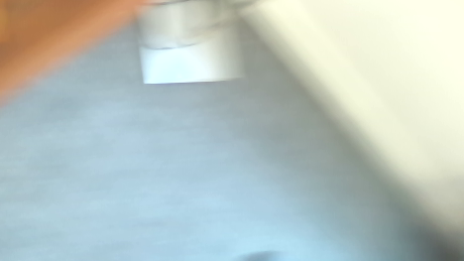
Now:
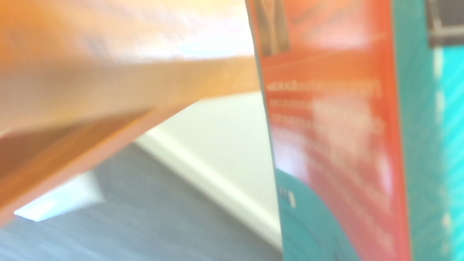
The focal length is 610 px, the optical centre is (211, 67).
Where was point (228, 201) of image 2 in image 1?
[331, 89]
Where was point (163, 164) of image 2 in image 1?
[271, 41]
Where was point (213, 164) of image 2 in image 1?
[323, 48]
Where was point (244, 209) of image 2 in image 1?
[347, 100]
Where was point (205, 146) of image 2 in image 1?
[318, 27]
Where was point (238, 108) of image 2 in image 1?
out of view
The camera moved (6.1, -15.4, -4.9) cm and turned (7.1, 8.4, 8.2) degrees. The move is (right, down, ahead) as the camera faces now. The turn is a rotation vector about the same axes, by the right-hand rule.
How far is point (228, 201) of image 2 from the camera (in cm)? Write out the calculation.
In image 1: (331, 89)
Lens distortion: small
Corrected for the turn = (331, 89) rotated by (-7.1, -8.4, -8.2) degrees = (248, 153)
Disparity in y = 153 - 201 = -48 px
Pixels from centre = 153 - 67 = 86 px
Depth = (focal length * move down - pixels from centre * move ahead) / disparity = (610 * (-15.4) - 86 * (-4.9)) / (-48) = (-9394 - (-421.4)) / (-48) = -8972.6 / (-48) = 186.9 cm
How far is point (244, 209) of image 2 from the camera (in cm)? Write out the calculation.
In image 1: (347, 100)
Lens distortion: small
Corrected for the turn = (347, 100) rotated by (-7.1, -8.4, -8.2) degrees = (265, 162)
Disparity in y = 162 - 209 = -47 px
Pixels from centre = 162 - 67 = 95 px
Depth = (focal length * move down - pixels from centre * move ahead) / disparity = (610 * (-15.4) - 95 * (-4.9)) / (-47) = (-9394 - (-465.5)) / (-47) = -8928.5 / (-47) = 190.0 cm
